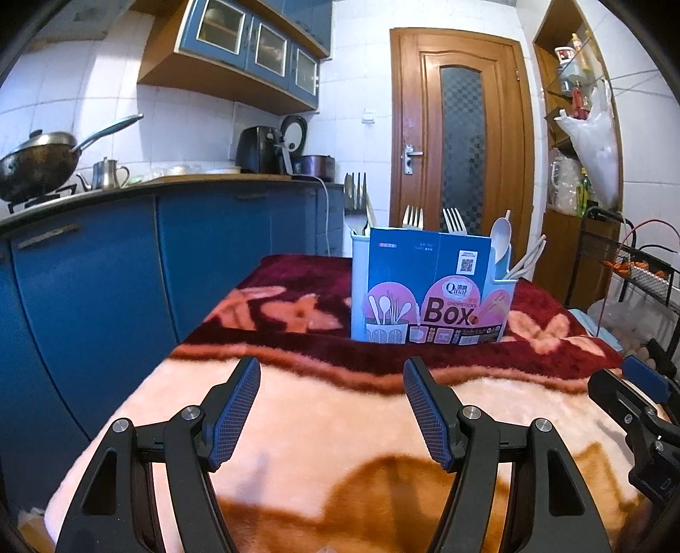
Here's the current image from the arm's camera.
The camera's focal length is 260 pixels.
[request] Can you tell if pixel (x=366, y=359) is more than 100 mm away from the camera? (Y/N)
[reply] Y
[request] Where in the image do you see the blanket, and how far from the camera (in millimetres)? Don't guess: give absent if it isn't shown.
[reply] (x=319, y=430), 162 mm
[request] Is a light blue utensil holder in the frame? (Y/N)
[reply] Y
[request] Would you say pixel (x=438, y=487) or the wooden door is farther from the camera? Don't guess: give absent if it isn't shown.
[reply] wooden door
